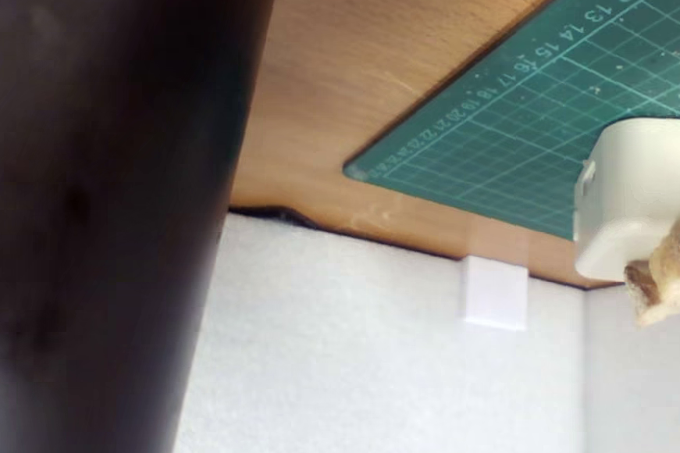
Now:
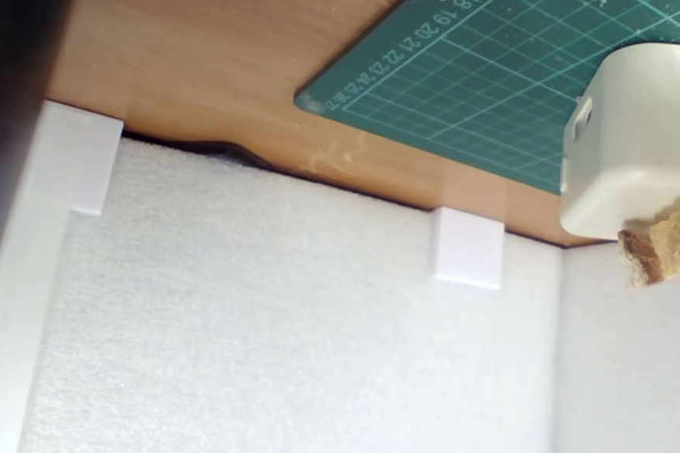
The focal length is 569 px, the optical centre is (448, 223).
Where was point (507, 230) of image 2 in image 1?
[530, 275]
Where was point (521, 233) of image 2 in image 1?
[544, 278]
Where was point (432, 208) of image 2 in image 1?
[460, 257]
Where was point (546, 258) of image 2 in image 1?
[569, 300]
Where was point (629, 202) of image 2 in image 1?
[631, 248]
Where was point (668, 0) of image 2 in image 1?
[650, 87]
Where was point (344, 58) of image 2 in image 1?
[387, 137]
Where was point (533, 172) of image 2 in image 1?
[550, 222]
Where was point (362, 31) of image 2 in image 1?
[403, 117]
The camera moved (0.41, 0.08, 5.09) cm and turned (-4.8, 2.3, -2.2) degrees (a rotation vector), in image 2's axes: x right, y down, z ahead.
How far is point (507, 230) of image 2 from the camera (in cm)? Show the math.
In image 1: (530, 275)
Lens distortion: small
Corrected for the turn = (530, 275) rotated by (4.8, -2.3, 2.2) degrees = (505, 230)
Shift in x = 505 - 507 = -2 px, too small to triangulate
Depth by eye ≈ 58.9 cm
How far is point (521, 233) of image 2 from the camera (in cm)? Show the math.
In image 1: (544, 278)
Lens distortion: small
Corrected for the turn = (544, 278) rotated by (4.8, -2.3, 2.2) degrees = (519, 233)
Shift in x = 519 - 521 = -2 px, too small to triangulate
Depth by eye ≈ 59.0 cm
